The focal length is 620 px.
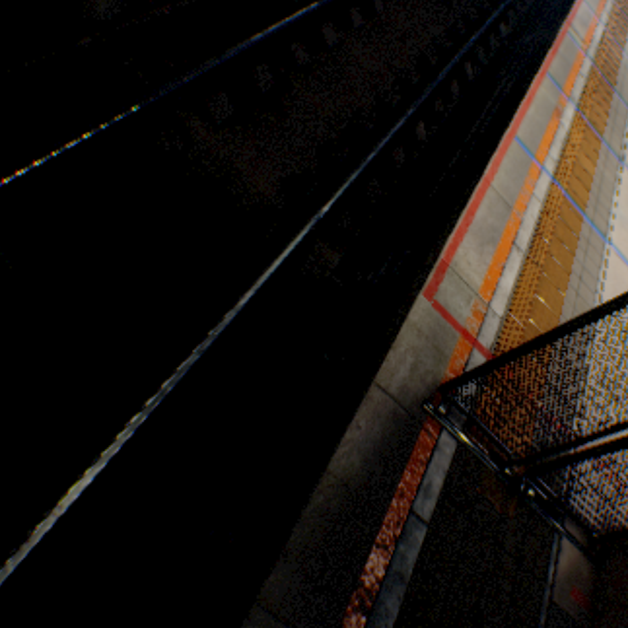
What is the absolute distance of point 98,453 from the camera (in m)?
4.97

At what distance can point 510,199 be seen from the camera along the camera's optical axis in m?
8.28

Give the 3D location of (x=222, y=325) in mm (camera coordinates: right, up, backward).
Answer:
(-766, -100, -5955)

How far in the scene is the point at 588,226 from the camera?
9.36 metres

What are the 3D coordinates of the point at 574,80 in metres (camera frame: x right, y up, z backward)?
(5.44, 4.85, -11.95)

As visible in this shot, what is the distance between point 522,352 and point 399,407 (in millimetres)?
1207

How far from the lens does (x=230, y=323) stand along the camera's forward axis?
19.8ft

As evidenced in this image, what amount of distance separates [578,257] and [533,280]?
5.09 ft

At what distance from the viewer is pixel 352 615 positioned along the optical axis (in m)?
4.49

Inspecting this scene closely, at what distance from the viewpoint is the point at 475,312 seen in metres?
6.74

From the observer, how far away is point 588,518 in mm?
6284

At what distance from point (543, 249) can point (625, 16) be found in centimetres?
1362

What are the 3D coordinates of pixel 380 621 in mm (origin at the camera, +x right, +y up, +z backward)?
(520, -2206, -4568)

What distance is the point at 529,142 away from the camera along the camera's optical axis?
9.42 m

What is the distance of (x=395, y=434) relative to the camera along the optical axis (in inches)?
212
